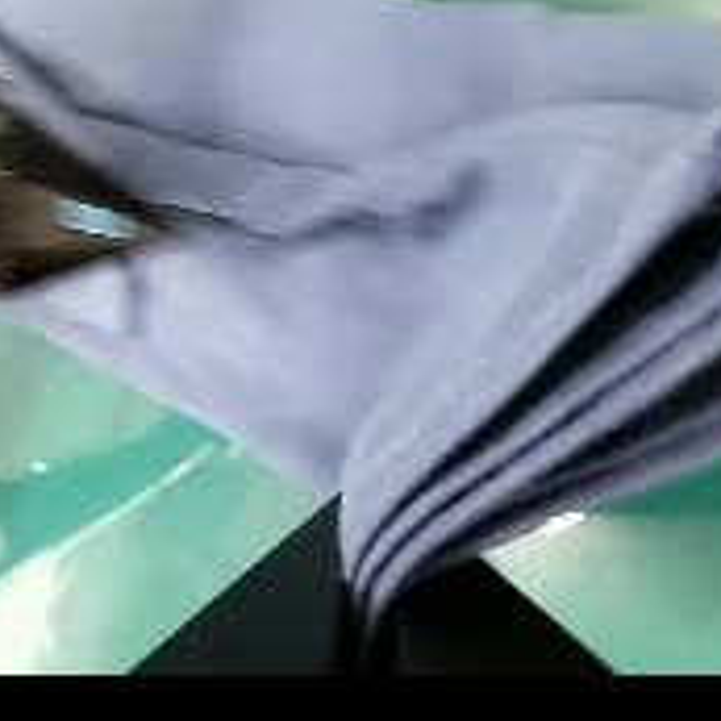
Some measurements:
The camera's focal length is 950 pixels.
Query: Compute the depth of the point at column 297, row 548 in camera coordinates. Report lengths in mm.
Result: The camera is 139 mm from the point at column 297, row 548.
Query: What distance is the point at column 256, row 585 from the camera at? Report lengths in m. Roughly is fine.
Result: Close to 0.12 m.
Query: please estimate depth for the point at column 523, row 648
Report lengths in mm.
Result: The point at column 523, row 648 sits about 113 mm away.
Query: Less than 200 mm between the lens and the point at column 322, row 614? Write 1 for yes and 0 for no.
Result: 1
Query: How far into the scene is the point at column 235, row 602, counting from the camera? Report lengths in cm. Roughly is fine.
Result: That's 12 cm.
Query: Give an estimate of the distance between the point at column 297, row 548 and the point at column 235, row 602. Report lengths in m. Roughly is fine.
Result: About 0.02 m, straight-line.
